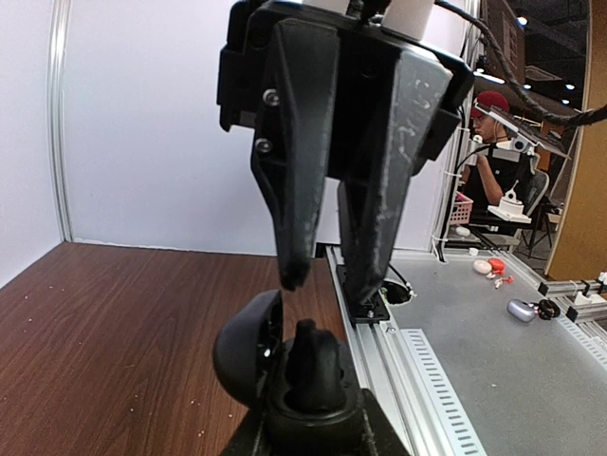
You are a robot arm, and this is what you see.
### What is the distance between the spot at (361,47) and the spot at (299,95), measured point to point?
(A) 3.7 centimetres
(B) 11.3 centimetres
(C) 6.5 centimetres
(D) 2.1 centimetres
(A) 3.7 centimetres

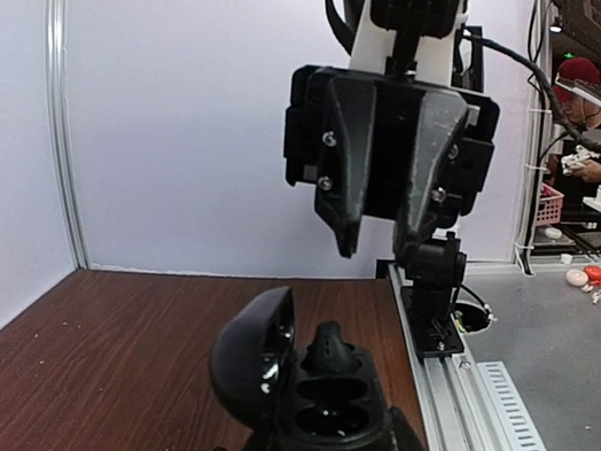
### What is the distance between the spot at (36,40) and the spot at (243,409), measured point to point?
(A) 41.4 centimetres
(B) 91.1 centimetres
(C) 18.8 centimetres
(B) 91.1 centimetres

